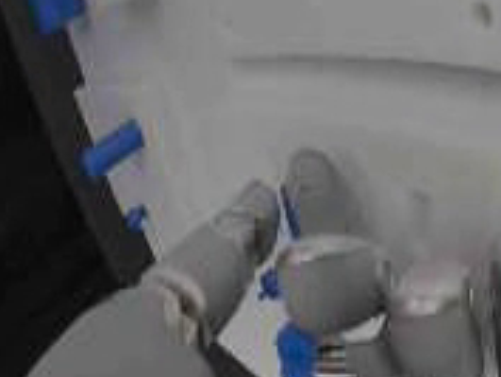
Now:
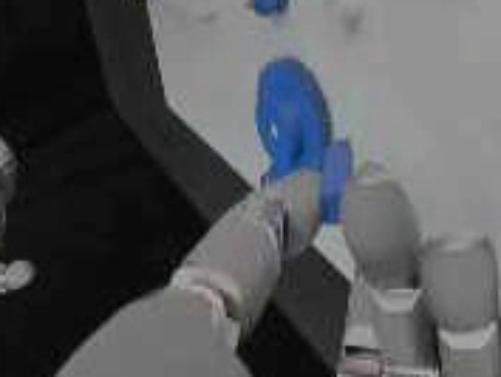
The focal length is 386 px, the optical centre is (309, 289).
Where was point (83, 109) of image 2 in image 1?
[84, 267]
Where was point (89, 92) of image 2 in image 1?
[87, 249]
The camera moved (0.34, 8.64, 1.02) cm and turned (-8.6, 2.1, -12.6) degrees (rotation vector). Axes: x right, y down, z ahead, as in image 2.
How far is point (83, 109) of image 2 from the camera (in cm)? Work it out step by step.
In image 1: (84, 267)
Lens distortion: too large to triangulate
Depth ≈ 117.4 cm
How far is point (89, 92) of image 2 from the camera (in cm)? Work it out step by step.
In image 1: (87, 249)
Lens distortion: too large to triangulate
Depth ≈ 115.4 cm
